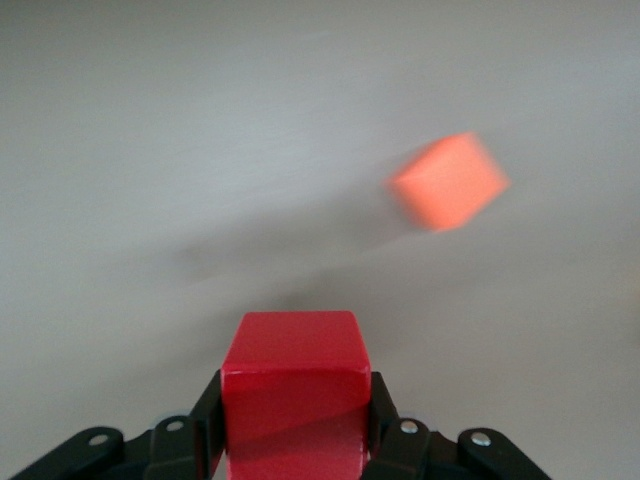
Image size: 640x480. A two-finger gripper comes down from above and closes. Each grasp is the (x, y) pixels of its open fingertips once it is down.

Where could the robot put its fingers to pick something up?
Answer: [[404, 146], [466, 221]]

